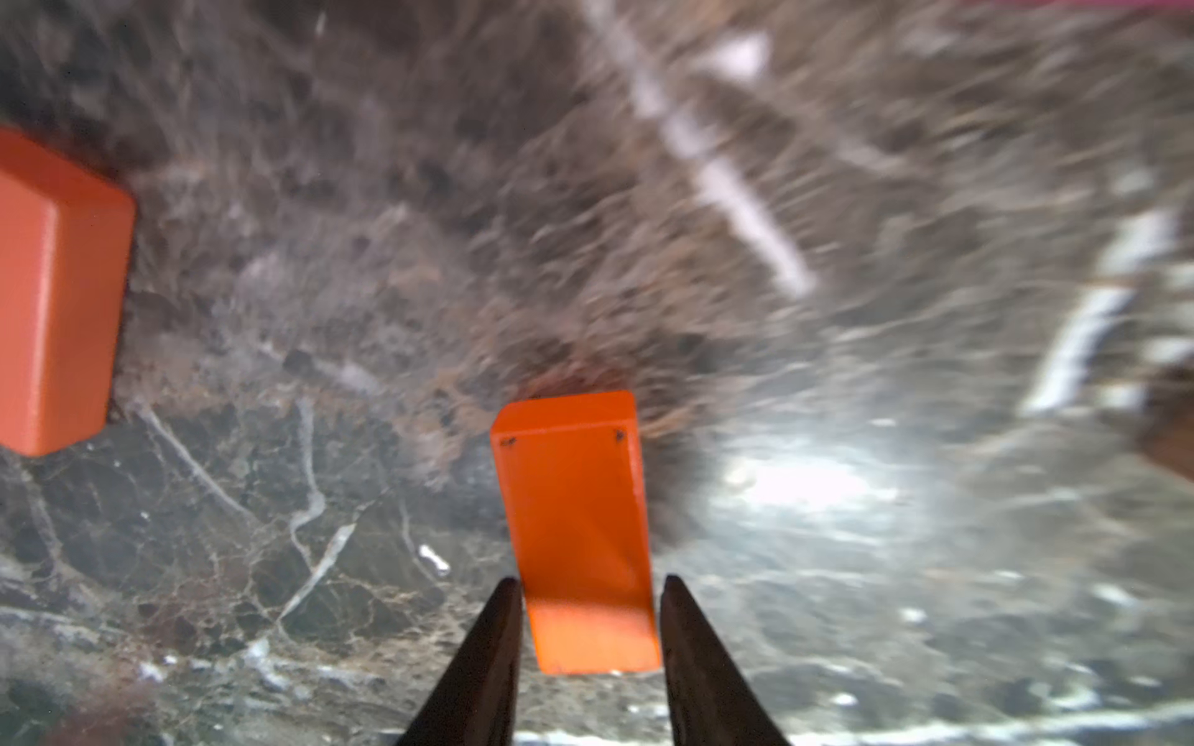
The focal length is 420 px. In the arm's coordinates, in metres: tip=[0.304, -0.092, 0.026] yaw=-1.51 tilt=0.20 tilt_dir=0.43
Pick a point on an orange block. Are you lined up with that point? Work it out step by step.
Orange block: at (566, 444)
Where the gripper would land: (586, 598)
Error right in the picture ≈ -0.004 m
Error up in the picture ≈ 0.038 m
Picture right, in the arm's axes = (cos(yaw), sin(yaw)) = (cos(-1.51), sin(-1.51)) = (0.061, -0.998)
Picture up, in the arm's axes = (-sin(yaw), cos(yaw)) = (0.998, 0.061)
Move = error right × picture right + error up × picture up = -0.004 × (0.061, -0.998) + 0.038 × (0.998, 0.061) = (0.038, 0.006) m
New position = tip + move = (0.304, -0.092) + (0.038, 0.006) = (0.342, -0.086) m
Length of the move = √(0.038² + 0.006²) = 0.038 m
Lined up (within 0.02 m)? 0.038 ≥ 0.02, so no
